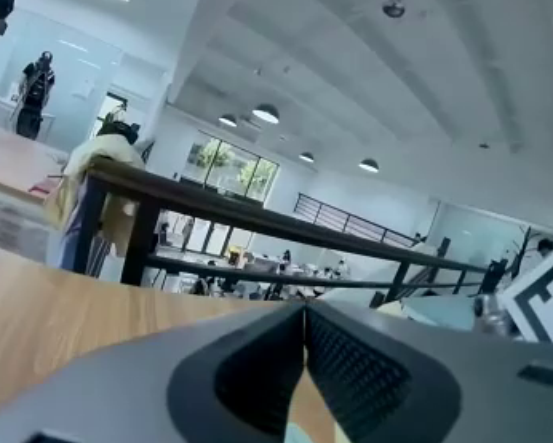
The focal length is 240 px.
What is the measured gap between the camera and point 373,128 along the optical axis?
5699mm

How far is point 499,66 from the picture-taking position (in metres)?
1.940

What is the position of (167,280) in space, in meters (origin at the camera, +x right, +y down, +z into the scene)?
(-2.542, 1.413, 5.472)

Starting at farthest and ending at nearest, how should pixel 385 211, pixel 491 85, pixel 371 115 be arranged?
pixel 385 211 > pixel 371 115 > pixel 491 85

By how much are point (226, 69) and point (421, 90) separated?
14.249 feet

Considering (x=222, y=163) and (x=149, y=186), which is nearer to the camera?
(x=149, y=186)

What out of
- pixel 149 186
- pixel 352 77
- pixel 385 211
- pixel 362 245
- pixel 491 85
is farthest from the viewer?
pixel 385 211

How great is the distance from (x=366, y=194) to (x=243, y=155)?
3.449 meters

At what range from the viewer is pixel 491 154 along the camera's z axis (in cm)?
403.1

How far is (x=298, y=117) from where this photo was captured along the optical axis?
19.895ft

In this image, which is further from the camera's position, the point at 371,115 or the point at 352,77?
the point at 371,115

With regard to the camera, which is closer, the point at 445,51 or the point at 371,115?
the point at 445,51

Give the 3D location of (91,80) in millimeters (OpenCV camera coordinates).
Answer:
(-3429, -2399, 3384)

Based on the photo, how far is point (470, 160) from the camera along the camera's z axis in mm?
4410

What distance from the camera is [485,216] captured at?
4.677 metres

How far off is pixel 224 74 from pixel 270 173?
2.894 meters

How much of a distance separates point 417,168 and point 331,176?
231.3 cm

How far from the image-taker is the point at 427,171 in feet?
16.948

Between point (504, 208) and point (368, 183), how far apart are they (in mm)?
3345

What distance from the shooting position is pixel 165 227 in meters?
6.517

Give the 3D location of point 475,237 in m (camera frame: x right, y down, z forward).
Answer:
(4.778, 0.542, 4.799)

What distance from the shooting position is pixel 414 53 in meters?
2.658

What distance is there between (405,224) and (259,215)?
5.975 m
